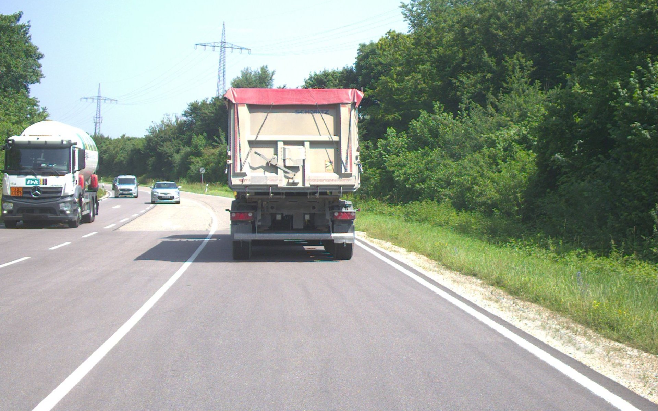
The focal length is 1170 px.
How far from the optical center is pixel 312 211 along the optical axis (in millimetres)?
22566

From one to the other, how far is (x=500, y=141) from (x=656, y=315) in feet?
102

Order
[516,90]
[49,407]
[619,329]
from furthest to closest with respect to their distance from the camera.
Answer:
[516,90] → [619,329] → [49,407]

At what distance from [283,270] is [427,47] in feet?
159

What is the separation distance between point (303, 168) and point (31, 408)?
14235 mm

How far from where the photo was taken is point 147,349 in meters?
10.9

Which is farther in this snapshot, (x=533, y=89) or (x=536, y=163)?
(x=533, y=89)

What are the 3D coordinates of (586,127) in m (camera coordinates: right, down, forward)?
(7.47, -2.10, 33.83)

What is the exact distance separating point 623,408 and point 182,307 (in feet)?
24.0

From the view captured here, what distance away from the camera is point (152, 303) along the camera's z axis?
14.8 meters

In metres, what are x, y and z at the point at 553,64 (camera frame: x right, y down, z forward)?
(12.22, -7.34, 63.26)

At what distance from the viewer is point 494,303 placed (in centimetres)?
1590

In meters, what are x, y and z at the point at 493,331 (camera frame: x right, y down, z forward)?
(1.73, 1.34, 12.17)

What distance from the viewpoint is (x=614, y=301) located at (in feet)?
47.3

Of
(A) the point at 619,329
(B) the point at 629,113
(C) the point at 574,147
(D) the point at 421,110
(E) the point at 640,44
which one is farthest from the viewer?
(D) the point at 421,110

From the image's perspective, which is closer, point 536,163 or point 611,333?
point 611,333

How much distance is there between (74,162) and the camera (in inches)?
1571

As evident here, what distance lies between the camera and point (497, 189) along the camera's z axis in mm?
39465

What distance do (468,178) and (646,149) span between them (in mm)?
14184

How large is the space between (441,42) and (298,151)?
4675cm

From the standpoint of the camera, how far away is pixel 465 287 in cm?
1835

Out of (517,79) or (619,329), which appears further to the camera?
(517,79)

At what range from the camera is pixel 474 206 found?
4361cm
